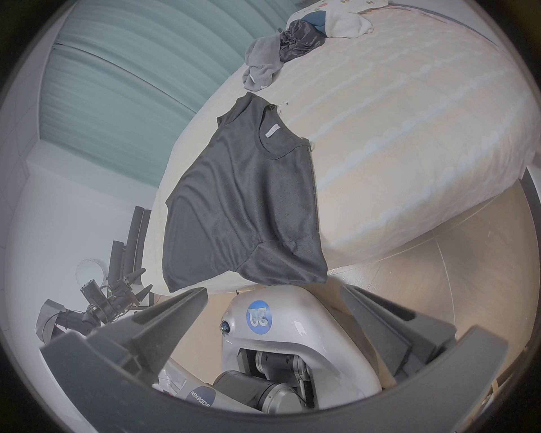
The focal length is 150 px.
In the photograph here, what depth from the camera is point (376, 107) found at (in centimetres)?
14.1

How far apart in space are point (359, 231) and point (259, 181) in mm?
162

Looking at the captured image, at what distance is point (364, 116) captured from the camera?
150 millimetres

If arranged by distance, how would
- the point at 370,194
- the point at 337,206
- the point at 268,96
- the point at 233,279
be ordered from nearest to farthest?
the point at 370,194, the point at 337,206, the point at 233,279, the point at 268,96

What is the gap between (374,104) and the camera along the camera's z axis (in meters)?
0.143

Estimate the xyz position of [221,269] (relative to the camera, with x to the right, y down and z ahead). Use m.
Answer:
(-0.089, 0.096, 0.255)

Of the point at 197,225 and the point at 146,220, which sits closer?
the point at 197,225

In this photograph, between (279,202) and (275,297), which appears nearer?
(279,202)

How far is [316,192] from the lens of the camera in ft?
0.569

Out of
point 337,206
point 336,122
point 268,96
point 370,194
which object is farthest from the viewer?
point 268,96

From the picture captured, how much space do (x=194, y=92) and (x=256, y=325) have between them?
1.922 metres

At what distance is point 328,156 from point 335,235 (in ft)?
0.326

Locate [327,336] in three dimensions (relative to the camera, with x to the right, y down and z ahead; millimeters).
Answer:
(125, 258, 248)

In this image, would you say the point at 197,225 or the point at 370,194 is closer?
the point at 370,194

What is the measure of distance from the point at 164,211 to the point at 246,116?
59.0cm

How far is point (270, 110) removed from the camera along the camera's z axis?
285 millimetres

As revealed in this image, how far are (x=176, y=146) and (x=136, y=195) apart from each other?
1595mm

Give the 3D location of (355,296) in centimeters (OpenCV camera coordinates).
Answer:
(5.0, 4.6, 7.1)

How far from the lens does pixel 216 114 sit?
57.4 centimetres

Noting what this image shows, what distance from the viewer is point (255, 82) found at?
353mm

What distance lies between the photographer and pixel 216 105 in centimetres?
66.2

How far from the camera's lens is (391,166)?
0.122 metres

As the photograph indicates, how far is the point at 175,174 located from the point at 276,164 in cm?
70.8
